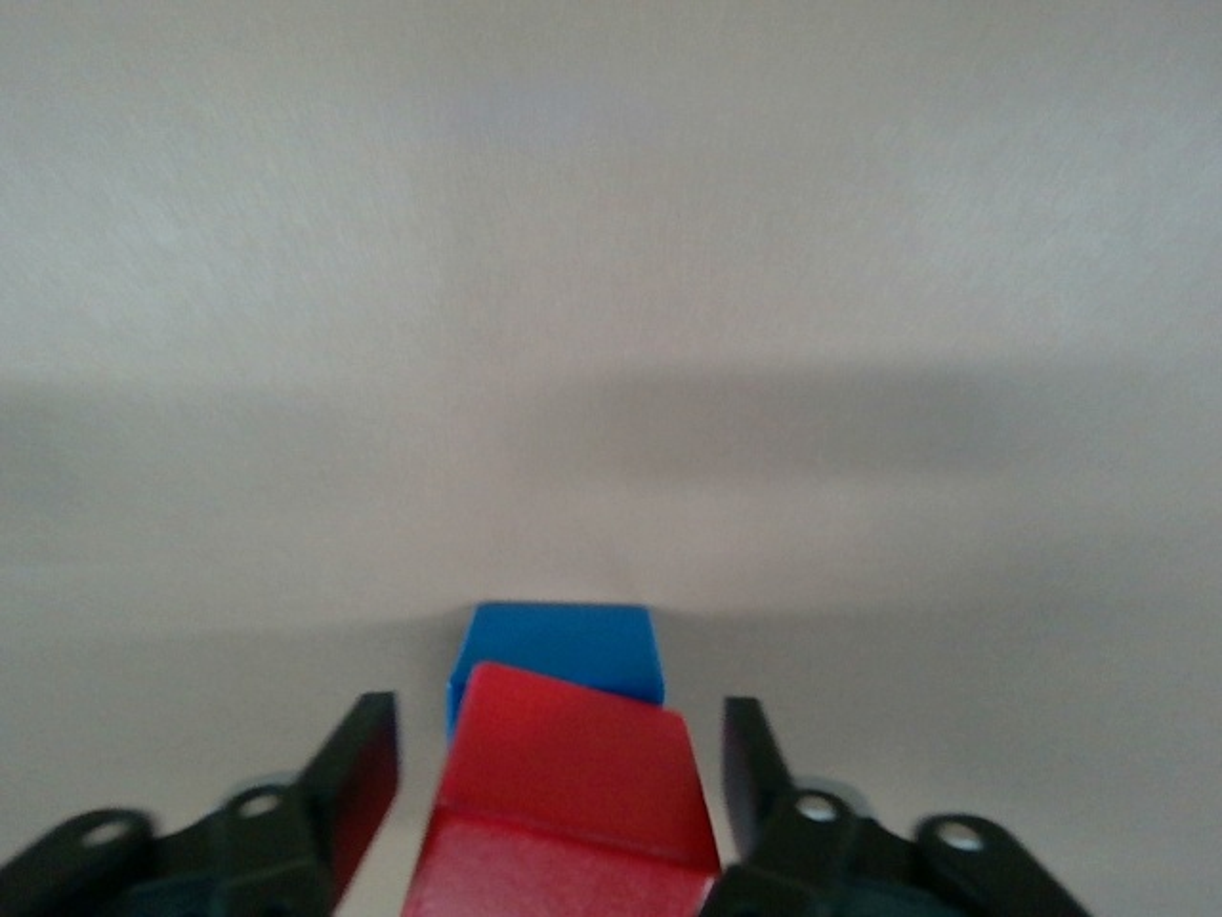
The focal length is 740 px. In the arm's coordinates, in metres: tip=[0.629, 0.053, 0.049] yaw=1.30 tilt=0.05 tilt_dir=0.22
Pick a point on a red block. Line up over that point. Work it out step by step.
Red block: at (564, 784)
Spot straight below the gripper: (567, 730)
Error right in the image ≈ 0.000 m
Error up in the image ≈ 0.006 m, ignoring height (the point only appears below the landing spot because of the viewpoint)
Image right, in the arm's axes = (cos(yaw), sin(yaw)) = (cos(1.30), sin(1.30)) = (0.267, 0.964)
Image up, in the arm's axes = (-sin(yaw), cos(yaw)) = (-0.964, 0.267)
Move = error right * image right + error up * image up = 0.000 * (0.267, 0.964) + 0.006 * (-0.964, 0.267) = (-0.006, 0.002) m
Goal = tip + move = (0.629, 0.053) + (-0.006, 0.002) = (0.623, 0.055) m
Length of the move = sqrt((-0.006)^2 + 0.002^2) = 0.006 m
Lined up before moving (within 0.02 m)? 0.006 < 0.02, so yes
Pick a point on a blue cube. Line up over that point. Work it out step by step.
Blue cube: at (560, 656)
Spot straight below the gripper: (567, 730)
Error right in the image ≈ -0.003 m
Error up in the image ≈ 0.007 m
Image right, in the arm's axes = (cos(yaw), sin(yaw)) = (cos(1.30), sin(1.30)) = (0.267, 0.964)
Image up, in the arm's axes = (-sin(yaw), cos(yaw)) = (-0.964, 0.267)
Move = error right * image right + error up * image up = -0.003 * (0.267, 0.964) + 0.007 * (-0.964, 0.267) = (-0.008, -0.001) m
Goal = tip + move = (0.629, 0.053) + (-0.008, -0.001) = (0.621, 0.052) m
Length of the move = sqrt((-0.008)^2 + (-0.001)^2) = 0.008 m
Lined up before moving (within 0.02 m)? 0.008 < 0.02, so yes
